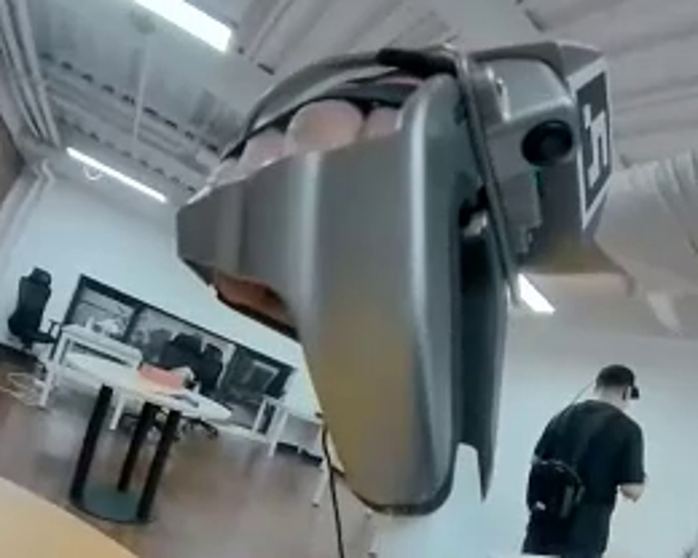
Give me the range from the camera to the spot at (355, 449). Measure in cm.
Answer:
7.3 centimetres.
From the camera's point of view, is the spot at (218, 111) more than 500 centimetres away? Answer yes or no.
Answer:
No.
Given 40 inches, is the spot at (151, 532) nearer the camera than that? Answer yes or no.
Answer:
No.
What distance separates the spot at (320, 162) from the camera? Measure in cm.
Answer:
8.4 centimetres.
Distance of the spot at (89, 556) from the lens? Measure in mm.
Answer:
413 millimetres.
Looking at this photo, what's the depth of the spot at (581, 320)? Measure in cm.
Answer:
391.8 centimetres.
